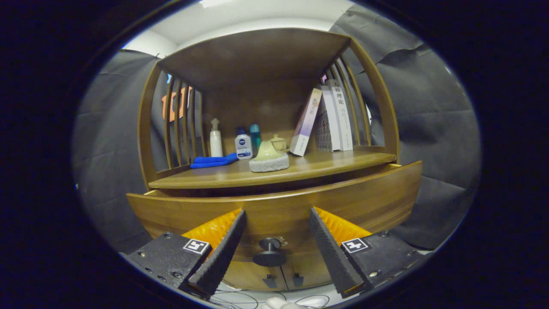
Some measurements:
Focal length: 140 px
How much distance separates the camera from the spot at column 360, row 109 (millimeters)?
Approximately 295 millimeters.
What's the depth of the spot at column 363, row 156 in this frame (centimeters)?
Approximately 24.9 centimeters.
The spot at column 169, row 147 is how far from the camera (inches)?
Approximately 11.3 inches.
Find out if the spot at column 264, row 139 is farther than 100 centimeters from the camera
Nope.
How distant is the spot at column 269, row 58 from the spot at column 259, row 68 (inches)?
Approximately 2.9 inches.
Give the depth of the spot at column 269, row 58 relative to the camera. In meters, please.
Approximately 0.324 meters.
